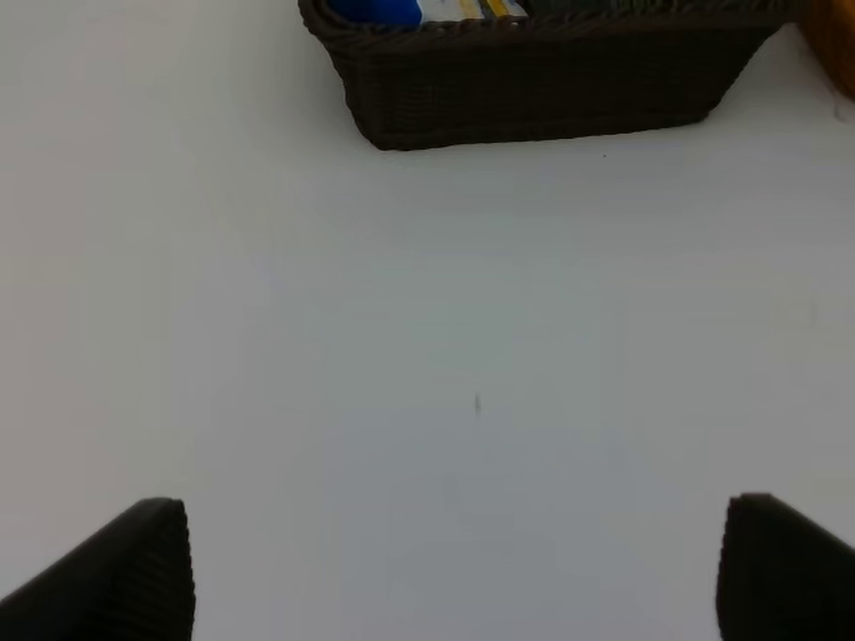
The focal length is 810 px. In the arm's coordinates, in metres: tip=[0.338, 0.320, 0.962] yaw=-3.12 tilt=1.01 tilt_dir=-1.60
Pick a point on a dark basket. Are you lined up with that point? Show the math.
Dark basket: at (535, 87)
Spot straight below the gripper: below the picture
Error right in the picture ≈ 0.074 m
Error up in the picture ≈ 0.344 m
Picture right, in the arm's axes = (cos(yaw), sin(yaw)) = (cos(-3.12), sin(-3.12)) = (-1.000, -0.022)
Picture up, in the arm's axes = (-sin(yaw), cos(yaw)) = (0.022, -1.000)
Move = error right · picture right + error up · picture up = 0.074 · (-1.000, -0.022) + 0.344 · (0.022, -1.000) = (-0.066, -0.346) m
Goal = tip + move = (0.338, 0.320) + (-0.066, -0.346) = (0.272, -0.026) m
Distance to move = √((-0.066)² + (-0.346)²) = 0.352 m
Lined up (within 0.02 m)? 0.352 ≥ 0.02, so no
